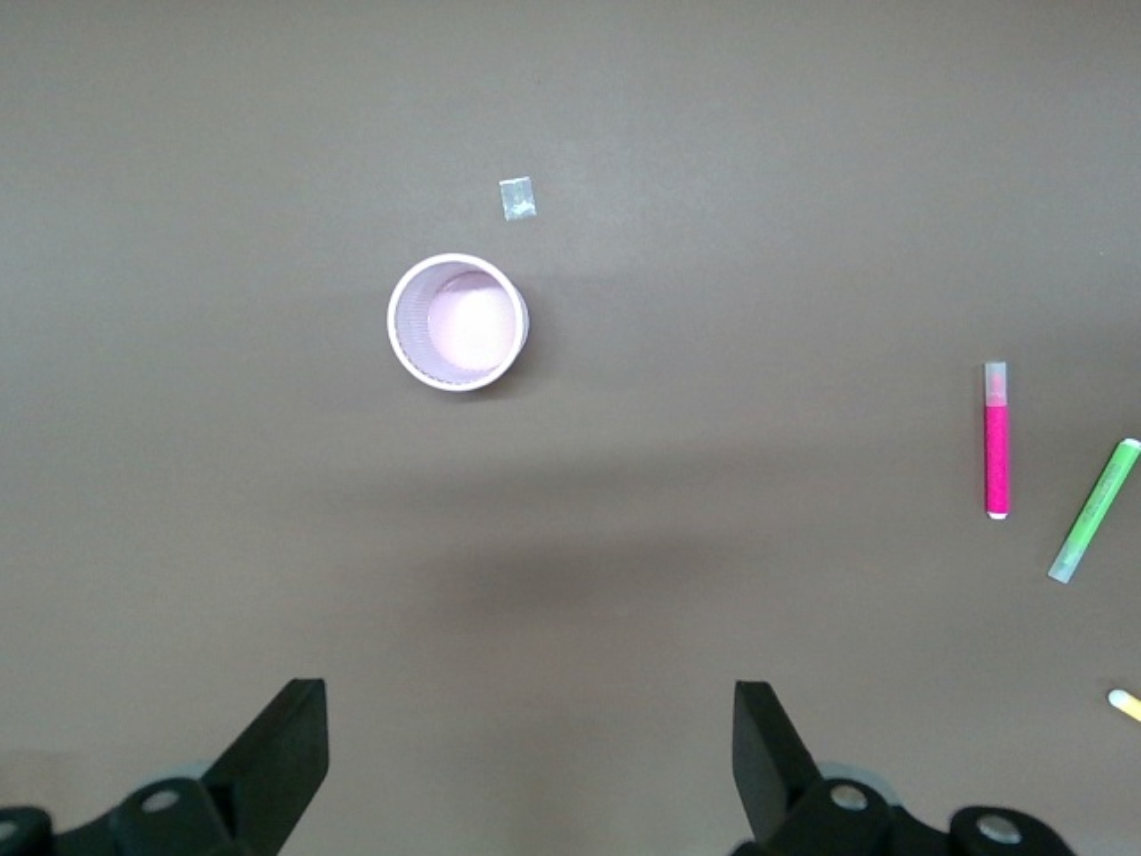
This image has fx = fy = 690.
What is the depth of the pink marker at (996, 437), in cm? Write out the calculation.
Real span ≈ 12.9 cm
Edges: (996, 362), (996, 518)
Span in the image = 518 - 362 = 156 px
Distance from the camera = focal length * real span / span in the image = 690 * 12.9 / 156 = 57.1 cm
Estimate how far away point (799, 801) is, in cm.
10.9
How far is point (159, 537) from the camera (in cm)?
58.1
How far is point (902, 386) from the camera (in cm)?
56.1
